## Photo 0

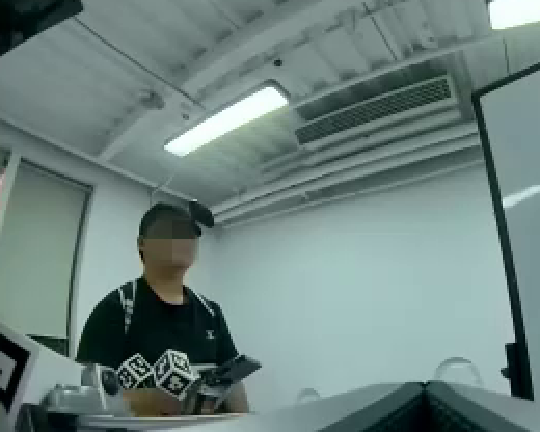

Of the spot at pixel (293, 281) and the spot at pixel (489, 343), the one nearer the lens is the spot at pixel (489, 343).
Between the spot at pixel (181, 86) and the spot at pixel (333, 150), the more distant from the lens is the spot at pixel (333, 150).
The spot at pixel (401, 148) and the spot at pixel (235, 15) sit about 1.4 metres from each other.
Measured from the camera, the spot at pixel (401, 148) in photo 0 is 2.2 metres away.
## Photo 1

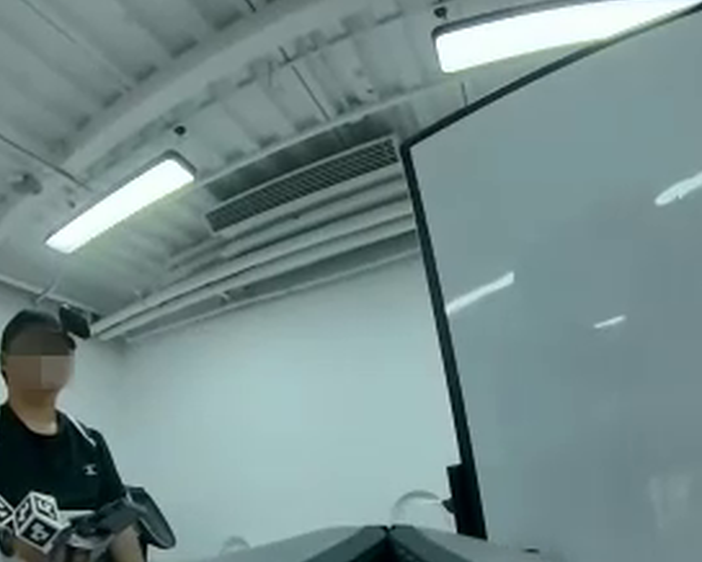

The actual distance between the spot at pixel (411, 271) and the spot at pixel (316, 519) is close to 1.9 metres.
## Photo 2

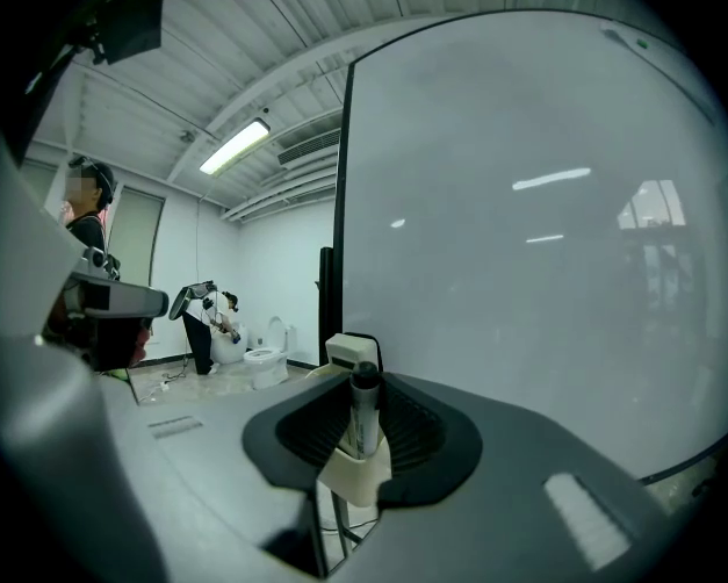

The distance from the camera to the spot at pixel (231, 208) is 2.9 metres.
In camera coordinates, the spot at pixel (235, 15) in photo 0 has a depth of 1.8 metres.
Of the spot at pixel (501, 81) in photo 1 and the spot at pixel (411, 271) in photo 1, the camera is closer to the spot at pixel (501, 81) in photo 1.
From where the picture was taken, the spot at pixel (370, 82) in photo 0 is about 2.1 metres away.
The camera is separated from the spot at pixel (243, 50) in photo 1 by 1.5 metres.
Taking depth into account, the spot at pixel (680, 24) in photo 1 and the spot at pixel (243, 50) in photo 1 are 1.5 metres apart.
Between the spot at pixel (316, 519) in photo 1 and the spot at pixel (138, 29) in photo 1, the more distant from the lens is the spot at pixel (316, 519) in photo 1.
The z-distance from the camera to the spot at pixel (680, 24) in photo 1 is 0.4 metres.
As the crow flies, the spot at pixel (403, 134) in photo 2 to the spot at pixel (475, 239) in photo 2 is 0.2 metres.
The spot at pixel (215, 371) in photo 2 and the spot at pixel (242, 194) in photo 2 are 3.0 metres apart.
